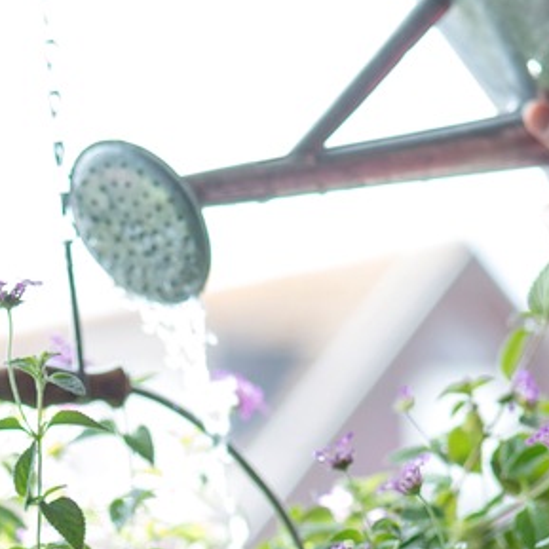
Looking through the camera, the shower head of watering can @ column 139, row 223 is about 1.52m away.
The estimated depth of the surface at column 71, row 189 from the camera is 1.54m.
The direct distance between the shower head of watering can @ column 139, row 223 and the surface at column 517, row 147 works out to 0.21m.
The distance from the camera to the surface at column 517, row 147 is 1.56m.
